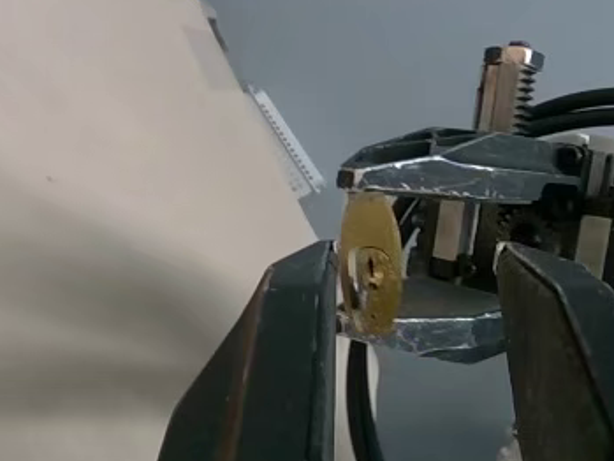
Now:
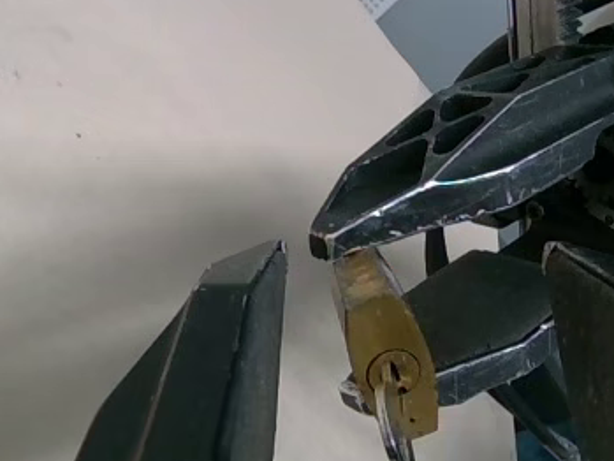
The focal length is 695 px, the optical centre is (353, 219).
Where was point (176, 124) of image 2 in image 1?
[131, 207]
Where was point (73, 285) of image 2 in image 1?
[20, 307]
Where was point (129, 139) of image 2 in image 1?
[90, 203]
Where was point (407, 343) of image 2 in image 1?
moved
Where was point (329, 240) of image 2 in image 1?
moved
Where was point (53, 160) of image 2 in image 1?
[26, 193]
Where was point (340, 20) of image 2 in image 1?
[270, 182]
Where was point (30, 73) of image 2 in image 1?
[23, 115]
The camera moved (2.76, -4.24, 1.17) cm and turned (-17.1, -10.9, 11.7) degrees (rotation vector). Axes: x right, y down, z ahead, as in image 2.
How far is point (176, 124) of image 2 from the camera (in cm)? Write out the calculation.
Same point in image 1: (131, 207)
Lens distortion: small
Without the rotation = (131, 207) rotated by (17.1, 10.9, -11.7) degrees = (245, 31)
Disparity in y = 31 - 124 = -93 px
Pixels from centre = 31 - 219 = -188 px
Depth = (focal length * move down - pixels from centre * move ahead) / disparity = (695 * (-4.24) - (-188) * 1.17) / (-93) = (-2946.8 - (-219.96)) / (-93) = -2726.84 / (-93) = 29.3 cm
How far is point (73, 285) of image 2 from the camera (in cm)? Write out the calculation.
Same point in image 1: (20, 307)
Lens distortion: small
Without the rotation = (20, 307) rotated by (17.1, 10.9, -11.7) degrees = (174, 148)
Disparity in y = 148 - 285 = -137 px
Pixels from centre = 148 - 219 = -71 px
Depth = (focal length * move down - pixels from centre * move ahead) / disparity = (695 * (-4.24) - (-71) * 1.17) / (-137) = (-2946.8 - (-83.07)) / (-137) = -2863.73 / (-137) = 20.9 cm
